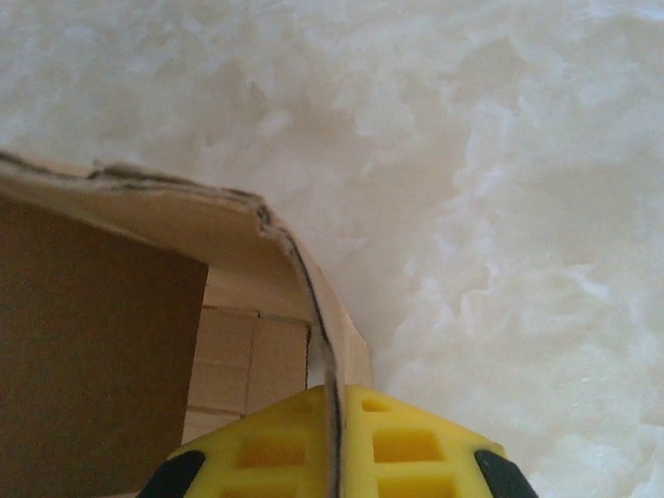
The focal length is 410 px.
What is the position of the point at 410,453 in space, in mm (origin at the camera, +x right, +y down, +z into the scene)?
(14, 35, 72)

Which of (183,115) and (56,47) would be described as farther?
(56,47)

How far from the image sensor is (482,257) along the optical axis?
0.177 metres

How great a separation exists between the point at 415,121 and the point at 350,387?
14.1cm

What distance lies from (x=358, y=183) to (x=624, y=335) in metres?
0.128

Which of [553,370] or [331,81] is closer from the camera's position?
[553,370]

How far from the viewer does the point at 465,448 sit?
0.209ft

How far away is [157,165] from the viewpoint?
0.709ft

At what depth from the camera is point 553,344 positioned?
16.8 cm

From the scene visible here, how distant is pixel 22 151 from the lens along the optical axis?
233 mm

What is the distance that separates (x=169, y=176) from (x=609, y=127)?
205mm

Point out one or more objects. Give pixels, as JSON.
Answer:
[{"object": "paper box", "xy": [223, 223]}]

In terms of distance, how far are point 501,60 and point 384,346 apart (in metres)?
0.141

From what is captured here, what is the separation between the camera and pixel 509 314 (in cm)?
17.3

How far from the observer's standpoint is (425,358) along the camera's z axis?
17.7cm

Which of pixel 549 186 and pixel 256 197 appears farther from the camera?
pixel 256 197

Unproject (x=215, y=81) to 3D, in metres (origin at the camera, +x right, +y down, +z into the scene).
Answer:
(-0.062, -0.091, 0.215)

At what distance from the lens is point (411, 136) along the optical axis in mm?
190
